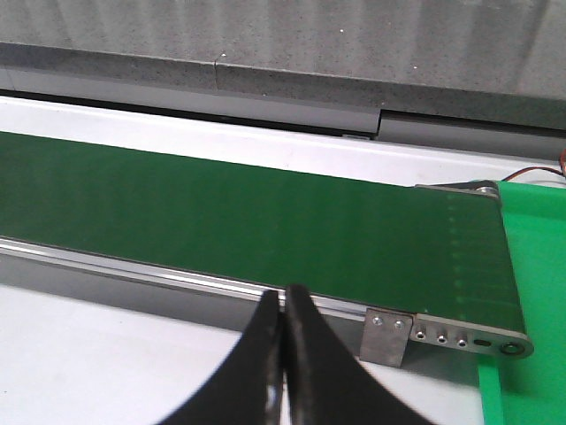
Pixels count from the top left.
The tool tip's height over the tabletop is 23.7 centimetres.
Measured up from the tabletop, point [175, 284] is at 5.3 centimetres.
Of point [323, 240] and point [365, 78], point [323, 240] is lower.
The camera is 33.7 centimetres above the tabletop.
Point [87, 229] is 7.0 centimetres above the tabletop.
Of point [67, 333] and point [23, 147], point [67, 333] is lower.
